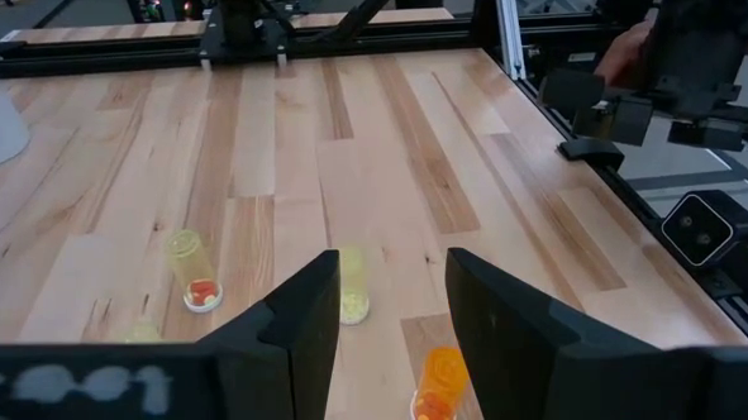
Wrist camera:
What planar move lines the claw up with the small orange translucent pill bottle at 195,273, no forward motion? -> 12.1 cm to the left, 8.7 cm down
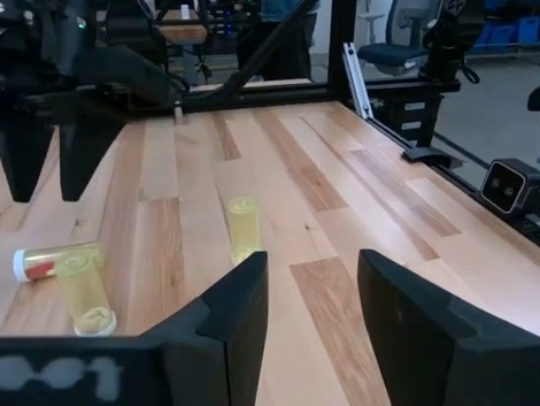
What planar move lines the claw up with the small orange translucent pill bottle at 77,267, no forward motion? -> 13.9 cm to the left, 6.2 cm down
